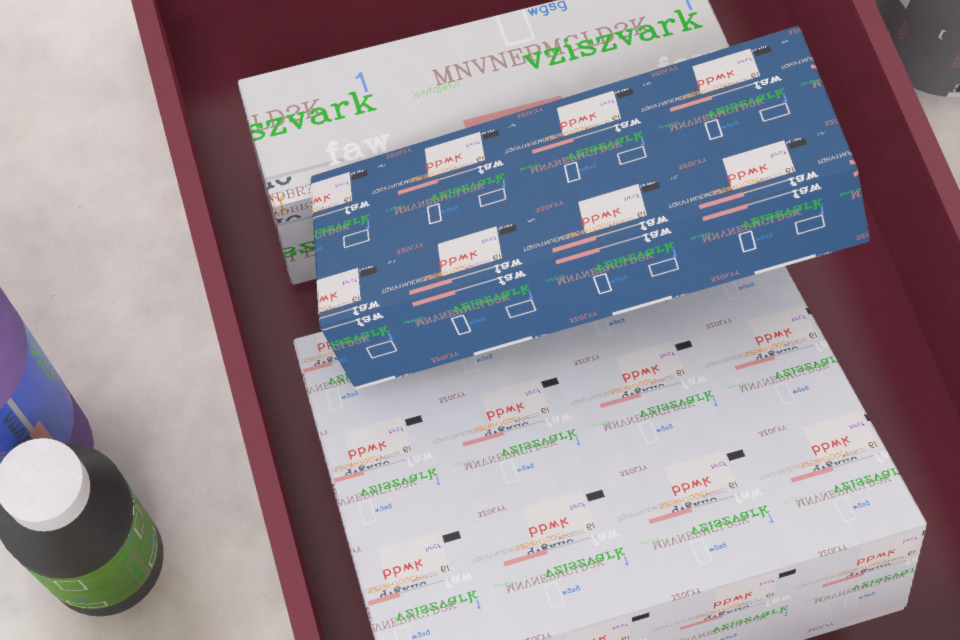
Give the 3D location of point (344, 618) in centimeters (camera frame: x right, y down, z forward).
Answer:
(-5.5, 12.1, 66.4)

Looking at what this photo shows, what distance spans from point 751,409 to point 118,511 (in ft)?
0.77

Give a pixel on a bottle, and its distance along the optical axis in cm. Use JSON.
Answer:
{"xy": [78, 526], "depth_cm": 58.2}

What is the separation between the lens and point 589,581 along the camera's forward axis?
22.40 inches

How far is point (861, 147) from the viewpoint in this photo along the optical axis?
0.73 metres

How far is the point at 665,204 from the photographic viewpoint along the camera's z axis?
59.0cm

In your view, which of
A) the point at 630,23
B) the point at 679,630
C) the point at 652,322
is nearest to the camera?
the point at 679,630

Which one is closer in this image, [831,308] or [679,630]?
[679,630]

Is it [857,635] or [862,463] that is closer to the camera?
[862,463]

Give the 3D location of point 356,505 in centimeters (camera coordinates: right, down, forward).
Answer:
(-4.5, 6.7, 59.6)

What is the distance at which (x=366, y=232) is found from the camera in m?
0.63

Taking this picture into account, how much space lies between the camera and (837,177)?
0.58m

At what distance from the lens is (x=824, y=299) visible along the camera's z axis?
28.29 inches

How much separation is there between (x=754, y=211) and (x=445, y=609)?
0.18 metres

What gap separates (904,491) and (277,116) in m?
0.29

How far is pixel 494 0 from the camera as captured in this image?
773 mm

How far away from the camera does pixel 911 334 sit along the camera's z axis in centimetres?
71.3

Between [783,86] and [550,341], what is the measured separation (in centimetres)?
13.1
